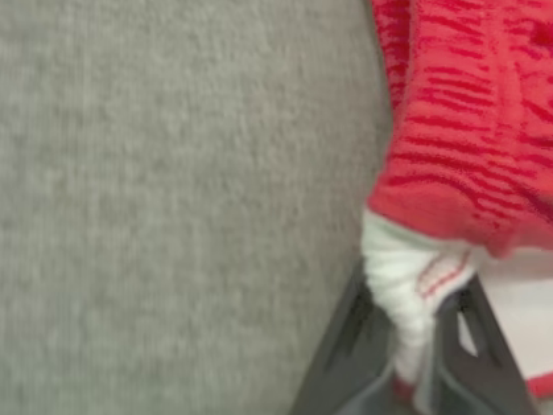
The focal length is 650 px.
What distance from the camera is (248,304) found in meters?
0.093

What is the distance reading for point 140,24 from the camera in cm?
11.4

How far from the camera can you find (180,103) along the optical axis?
10.8 centimetres

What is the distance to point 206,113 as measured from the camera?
108 millimetres

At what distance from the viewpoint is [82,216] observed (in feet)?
0.308

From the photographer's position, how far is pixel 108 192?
0.096 metres

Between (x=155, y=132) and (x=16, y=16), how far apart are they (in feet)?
0.093

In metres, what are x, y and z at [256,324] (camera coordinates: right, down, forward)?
(-0.003, 0.016, 0.092)

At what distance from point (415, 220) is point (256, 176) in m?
0.026

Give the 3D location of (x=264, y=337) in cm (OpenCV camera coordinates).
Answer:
(-0.1, 1.8, 9.1)

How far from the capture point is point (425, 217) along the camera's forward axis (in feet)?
0.307

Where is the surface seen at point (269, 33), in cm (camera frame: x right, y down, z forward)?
(-0.1, -3.2, 12.1)

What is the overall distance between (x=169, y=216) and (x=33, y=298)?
0.021 meters

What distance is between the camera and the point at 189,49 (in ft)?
0.374

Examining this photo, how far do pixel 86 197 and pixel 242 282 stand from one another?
2.4 centimetres

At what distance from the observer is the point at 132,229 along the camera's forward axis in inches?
3.72

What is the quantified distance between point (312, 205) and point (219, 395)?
0.110ft
